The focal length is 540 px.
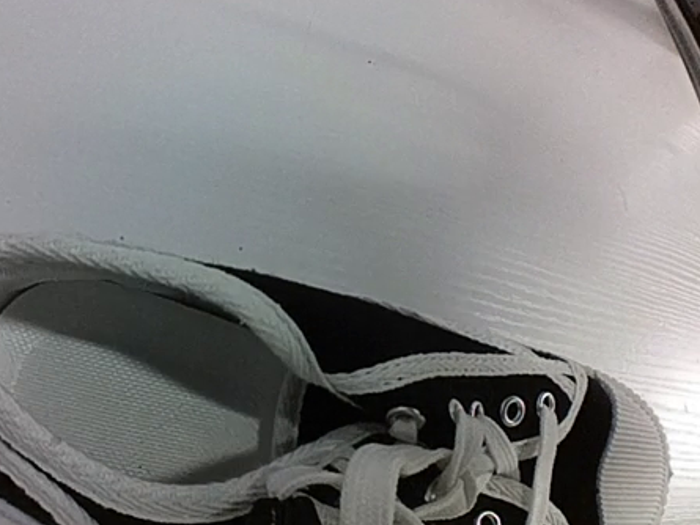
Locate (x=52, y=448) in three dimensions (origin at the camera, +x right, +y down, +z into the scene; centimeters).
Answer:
(-4.8, 3.1, 7.5)

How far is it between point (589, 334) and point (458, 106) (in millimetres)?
129

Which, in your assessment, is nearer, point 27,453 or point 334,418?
point 27,453

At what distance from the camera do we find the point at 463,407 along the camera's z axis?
12.7 centimetres

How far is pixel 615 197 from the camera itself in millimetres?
284

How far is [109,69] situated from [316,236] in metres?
0.111

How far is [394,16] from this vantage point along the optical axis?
275 mm

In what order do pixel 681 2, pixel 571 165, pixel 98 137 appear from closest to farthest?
pixel 98 137 < pixel 571 165 < pixel 681 2

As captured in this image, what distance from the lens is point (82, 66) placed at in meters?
0.193

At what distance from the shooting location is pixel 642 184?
0.989 feet

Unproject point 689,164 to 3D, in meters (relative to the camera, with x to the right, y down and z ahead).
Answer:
(0.254, -0.069, 0.341)

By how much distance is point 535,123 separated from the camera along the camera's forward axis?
0.281 metres

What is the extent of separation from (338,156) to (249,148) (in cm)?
3.8

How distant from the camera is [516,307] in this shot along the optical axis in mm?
224

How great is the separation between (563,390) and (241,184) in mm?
135

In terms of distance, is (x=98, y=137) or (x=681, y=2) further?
(x=681, y=2)

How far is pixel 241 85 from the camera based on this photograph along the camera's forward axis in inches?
8.58

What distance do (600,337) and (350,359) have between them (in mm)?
173

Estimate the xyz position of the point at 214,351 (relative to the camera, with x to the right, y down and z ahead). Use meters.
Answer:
(-0.035, 0.023, 0.135)

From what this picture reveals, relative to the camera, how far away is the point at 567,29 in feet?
1.138

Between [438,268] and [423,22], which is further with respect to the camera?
[423,22]

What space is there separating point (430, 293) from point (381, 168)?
57mm

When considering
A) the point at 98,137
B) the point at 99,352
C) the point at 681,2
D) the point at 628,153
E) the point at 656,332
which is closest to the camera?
the point at 99,352
